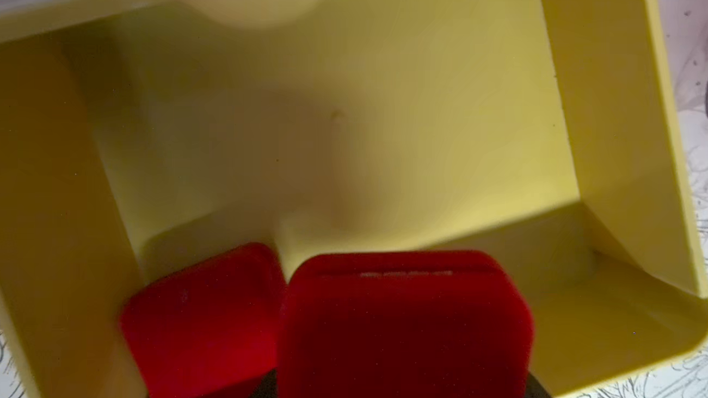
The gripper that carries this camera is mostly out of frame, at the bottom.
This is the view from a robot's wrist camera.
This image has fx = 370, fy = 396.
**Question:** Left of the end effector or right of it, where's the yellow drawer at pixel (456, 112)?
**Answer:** Right.

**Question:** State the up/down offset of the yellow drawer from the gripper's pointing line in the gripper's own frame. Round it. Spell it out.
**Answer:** Up four centimetres.

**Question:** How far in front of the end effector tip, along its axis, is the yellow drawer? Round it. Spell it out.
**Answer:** Nine centimetres.

